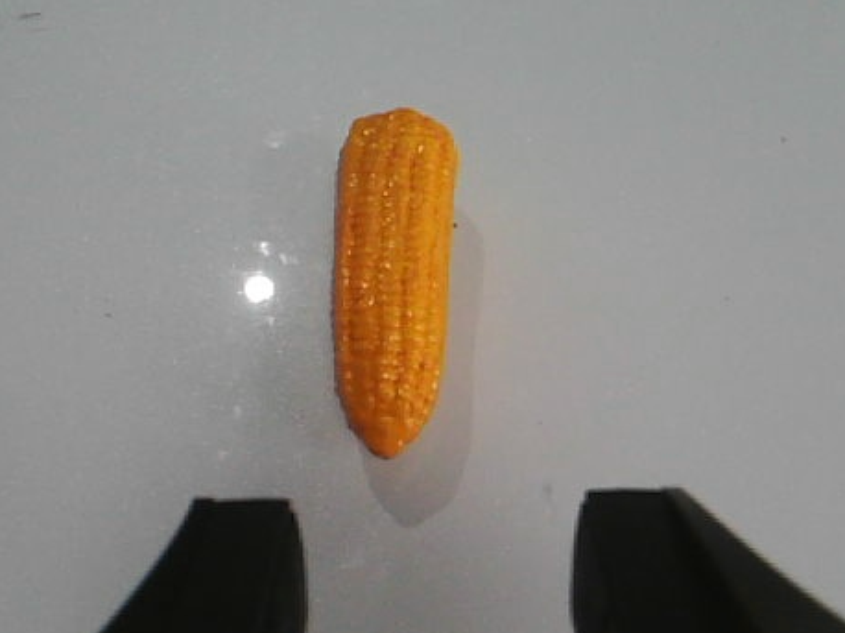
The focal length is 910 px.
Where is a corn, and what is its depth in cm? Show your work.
Location: (397, 165)
Opposite edges: (377, 454), (402, 110)
Apparent size = √((402 - 377)² + (454 - 110)²) = 345 px
Actual size ≈ 13.2 cm
Depth = focal length · actual size / apparent size = 910 · 13.2 / 345 = 34.8 cm
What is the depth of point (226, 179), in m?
0.387
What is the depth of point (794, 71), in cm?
41.0
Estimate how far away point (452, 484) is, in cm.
32.0
